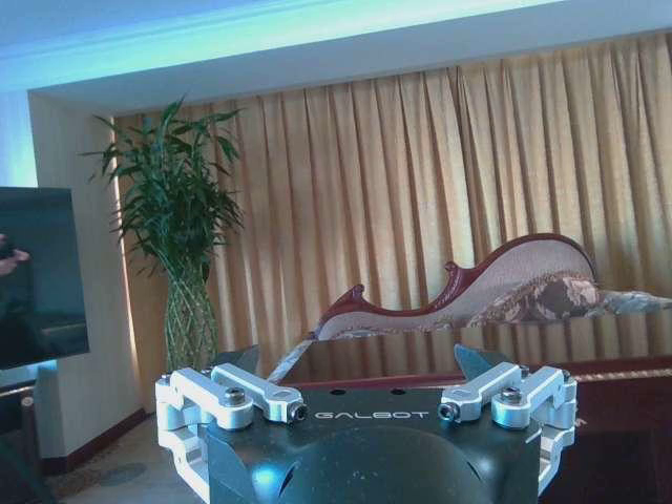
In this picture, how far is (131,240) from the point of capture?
313.3cm

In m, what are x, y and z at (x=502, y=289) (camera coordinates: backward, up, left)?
(-2.340, -0.184, -0.934)

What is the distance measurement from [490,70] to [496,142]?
52.3 cm

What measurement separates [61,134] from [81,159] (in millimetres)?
202

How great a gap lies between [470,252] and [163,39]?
2369 mm

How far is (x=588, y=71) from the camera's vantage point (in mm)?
2924

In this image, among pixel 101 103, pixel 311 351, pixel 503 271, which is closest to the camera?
pixel 311 351

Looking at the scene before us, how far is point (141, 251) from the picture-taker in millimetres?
3131

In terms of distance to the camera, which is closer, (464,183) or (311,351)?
(311,351)

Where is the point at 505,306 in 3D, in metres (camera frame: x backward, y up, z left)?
(-2.181, -0.260, -0.888)

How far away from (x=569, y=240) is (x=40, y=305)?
296.8cm

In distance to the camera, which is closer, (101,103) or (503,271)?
(503,271)

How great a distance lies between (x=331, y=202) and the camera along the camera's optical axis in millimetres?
3078

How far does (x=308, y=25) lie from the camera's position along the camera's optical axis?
229.2 cm

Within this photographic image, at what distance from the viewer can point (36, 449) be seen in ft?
6.746

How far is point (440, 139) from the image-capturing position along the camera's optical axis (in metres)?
2.983

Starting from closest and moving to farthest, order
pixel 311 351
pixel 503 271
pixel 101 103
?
pixel 311 351, pixel 503 271, pixel 101 103

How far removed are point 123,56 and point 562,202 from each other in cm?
301.0

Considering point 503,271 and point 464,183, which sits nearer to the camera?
point 503,271

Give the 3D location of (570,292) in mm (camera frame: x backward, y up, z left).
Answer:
(-2112, -183, -1196)

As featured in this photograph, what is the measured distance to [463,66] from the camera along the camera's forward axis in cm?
300.2

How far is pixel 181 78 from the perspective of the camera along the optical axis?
257.0 cm

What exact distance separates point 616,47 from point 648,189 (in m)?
1.029
